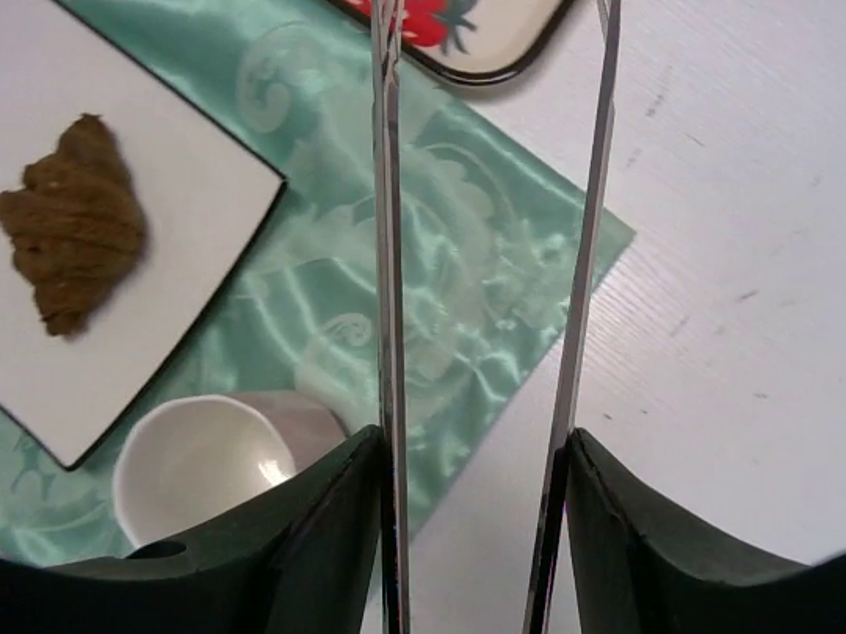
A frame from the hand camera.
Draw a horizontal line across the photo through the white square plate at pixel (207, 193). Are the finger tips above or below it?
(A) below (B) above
(A)
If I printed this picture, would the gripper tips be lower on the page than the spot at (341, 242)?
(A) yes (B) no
(A)
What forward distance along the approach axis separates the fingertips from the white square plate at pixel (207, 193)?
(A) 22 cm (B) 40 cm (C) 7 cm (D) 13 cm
(A)
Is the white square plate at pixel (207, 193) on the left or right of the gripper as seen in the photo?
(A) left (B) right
(A)
